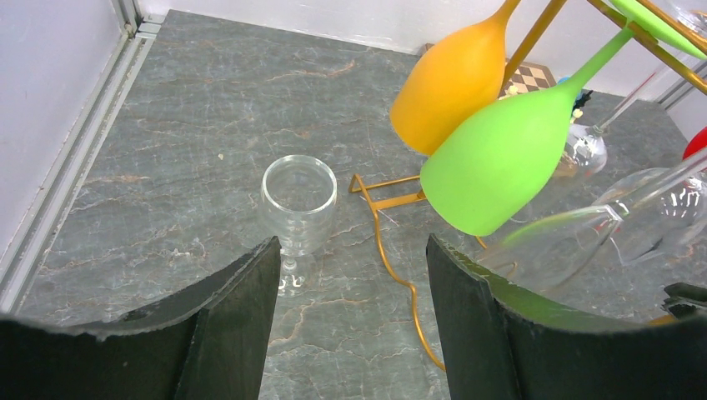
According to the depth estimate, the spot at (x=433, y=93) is 29 centimetres from the camera.
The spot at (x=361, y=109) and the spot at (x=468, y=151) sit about 39 centimetres from each other.
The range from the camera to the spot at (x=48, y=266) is 38 centimetres.
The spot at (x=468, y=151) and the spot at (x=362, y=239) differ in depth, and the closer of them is the spot at (x=468, y=151).
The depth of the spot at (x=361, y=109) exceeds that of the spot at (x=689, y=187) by 34 centimetres.
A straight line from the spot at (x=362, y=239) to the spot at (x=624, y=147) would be 61 centimetres long.
